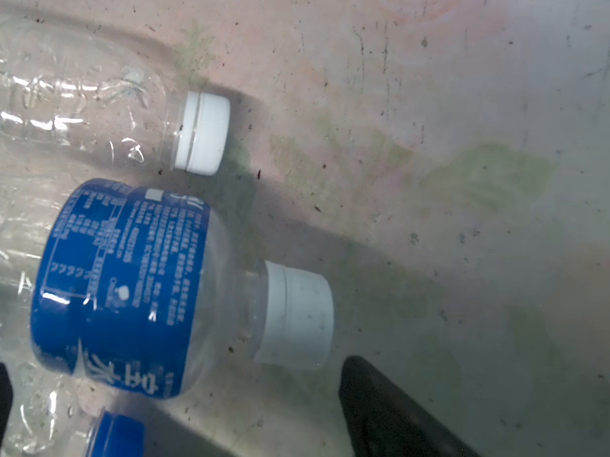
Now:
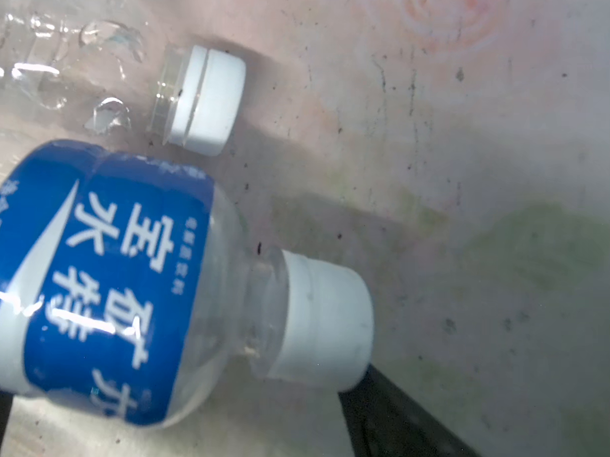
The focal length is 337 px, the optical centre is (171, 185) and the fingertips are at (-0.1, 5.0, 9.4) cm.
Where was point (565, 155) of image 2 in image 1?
[511, 105]
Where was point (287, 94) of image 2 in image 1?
[284, 56]
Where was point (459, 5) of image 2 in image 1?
out of view
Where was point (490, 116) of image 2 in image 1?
[449, 75]
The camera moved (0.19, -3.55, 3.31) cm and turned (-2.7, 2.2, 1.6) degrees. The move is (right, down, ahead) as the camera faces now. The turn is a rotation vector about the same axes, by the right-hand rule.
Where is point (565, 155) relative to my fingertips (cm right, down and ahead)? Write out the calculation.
Match in image 1: (511, 105)
Lens distortion: small
Without the rotation = (511, 105) rotated by (2.7, -2.2, -1.6) degrees = (487, 82)
Shift in x = 487 - 565 = -78 px
Pixels from centre = 487 - 171 = 316 px
Depth = (focal length * move right - pixels from centre * move ahead) / shift = (337 * 0.19 - 316 * 3.31) / (-78) = (64.03 - 1045.96) / (-78) = -981.93 / (-78) = 12.6 cm
Right of the camera = (x - centre x) * depth / focal length = (565 - 171) * 12.6 / 337 = 14.7 cm
Down from the camera = (y - centre y) * depth / focal length = (155 - 185) * 12.6 / 337 = -1.1 cm
Offset = (right, down, depth) - fingertips = (14.7, -1.1, 12.6) - (-0.1, 5.0, 9.4) = (14.8, -6.1, 3.2) cm
Is that point where the fingertips would close? no
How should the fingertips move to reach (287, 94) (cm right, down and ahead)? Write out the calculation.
Match in image 1: (284, 56)
Lens distortion: small
Without the rotation = (284, 56) rotated by (2.7, -2.2, -1.6) degrees = (268, 36)
Shift in y = 36 - 94 = -58 px
Pixels from centre = 36 - 185 = -149 px
Depth = (focal length * move down - pixels from centre * move ahead) / shift = (337 * (-3.55) - (-149) * 3.31) / (-58) = (-1196.35 - (-493.19)) / (-58) = -703.16 / (-58) = 12.1 cm
Right of the camera ≈ 4.2 cm
Down from the camera ≈ -3.1 cm
Offset = (right, down, depth) - fingertips = (4.2, -3.1, 12.1) - (-0.1, 5.0, 9.4) = (4.3, -8.1, 2.7) cm
Is that point where the fingertips would close? no
